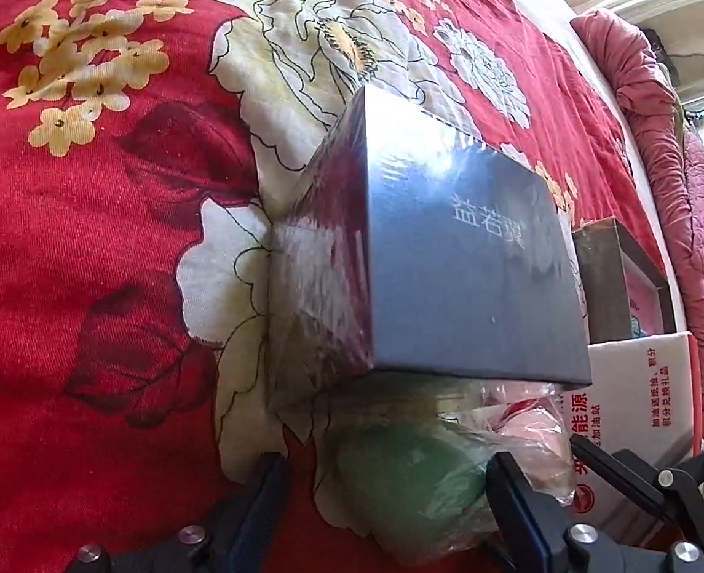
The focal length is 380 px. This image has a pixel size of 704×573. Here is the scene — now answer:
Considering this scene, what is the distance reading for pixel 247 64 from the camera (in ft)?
0.418

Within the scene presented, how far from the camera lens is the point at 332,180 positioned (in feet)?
0.294

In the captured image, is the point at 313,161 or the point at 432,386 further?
the point at 313,161

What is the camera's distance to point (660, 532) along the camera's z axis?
10.2 centimetres

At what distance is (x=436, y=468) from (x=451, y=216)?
68mm

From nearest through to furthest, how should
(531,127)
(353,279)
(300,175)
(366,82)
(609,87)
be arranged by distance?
(353,279) → (300,175) → (366,82) → (531,127) → (609,87)

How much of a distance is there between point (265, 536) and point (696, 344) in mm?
202

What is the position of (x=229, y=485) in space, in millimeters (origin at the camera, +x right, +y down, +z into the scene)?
(-37, 55, 93)

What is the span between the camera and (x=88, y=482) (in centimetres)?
7.0

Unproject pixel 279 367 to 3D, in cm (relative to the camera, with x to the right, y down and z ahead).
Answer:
(-2.1, 2.2, 10.3)

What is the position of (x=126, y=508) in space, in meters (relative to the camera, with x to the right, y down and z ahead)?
(-0.062, 0.054, 0.074)

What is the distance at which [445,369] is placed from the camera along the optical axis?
6.3 cm

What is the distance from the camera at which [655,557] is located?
4.8 cm

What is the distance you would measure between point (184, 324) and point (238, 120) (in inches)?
2.99

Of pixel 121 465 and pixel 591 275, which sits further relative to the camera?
pixel 591 275

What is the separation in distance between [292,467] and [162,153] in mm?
111

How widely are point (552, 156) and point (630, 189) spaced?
0.206m

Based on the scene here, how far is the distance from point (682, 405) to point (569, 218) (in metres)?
0.183

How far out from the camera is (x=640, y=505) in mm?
99

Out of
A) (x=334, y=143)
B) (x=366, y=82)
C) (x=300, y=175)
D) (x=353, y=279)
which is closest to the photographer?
(x=353, y=279)

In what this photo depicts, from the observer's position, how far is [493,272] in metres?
0.079

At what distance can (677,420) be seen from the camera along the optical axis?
115 mm

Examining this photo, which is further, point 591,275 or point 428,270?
point 591,275
